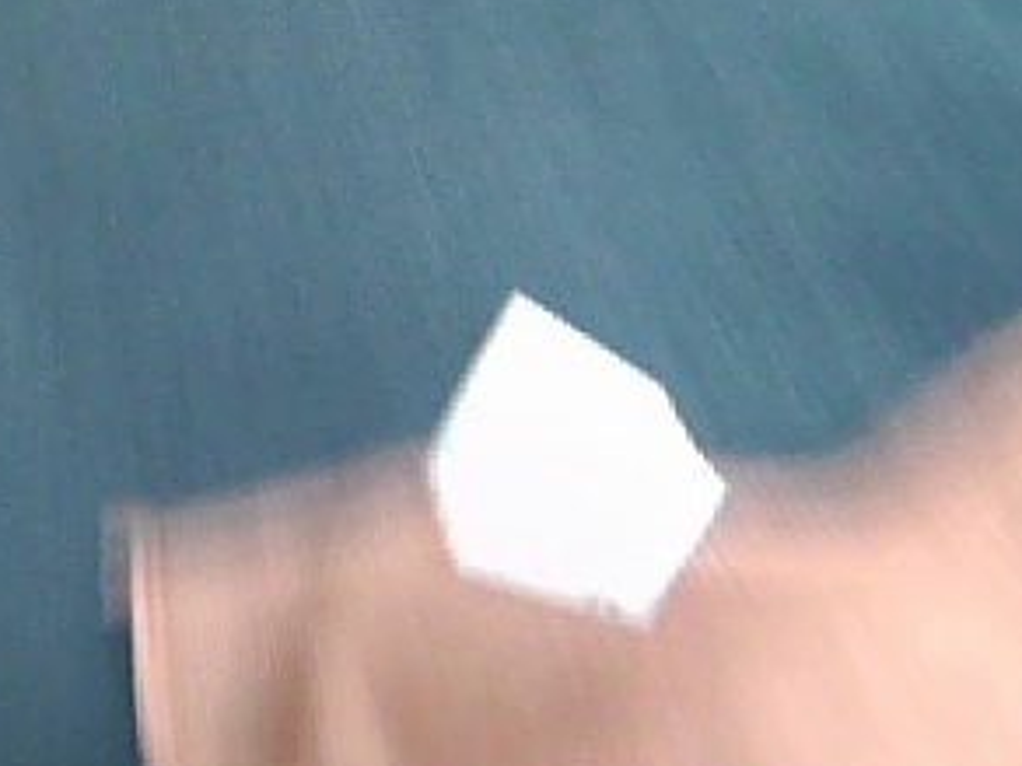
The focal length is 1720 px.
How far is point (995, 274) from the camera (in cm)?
28.2
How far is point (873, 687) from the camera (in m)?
0.253
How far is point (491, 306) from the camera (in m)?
0.278
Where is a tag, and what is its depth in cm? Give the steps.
Pixel: (572, 466)
Edges: (450, 406), (693, 552)
Span in pixels = √((693 − 450)² + (552 − 406)²) = 283 px
Real span ≈ 4.4 cm
Depth = focal length × real span / span in pixels = 1720 × 4.4 / 283 = 26.7 cm
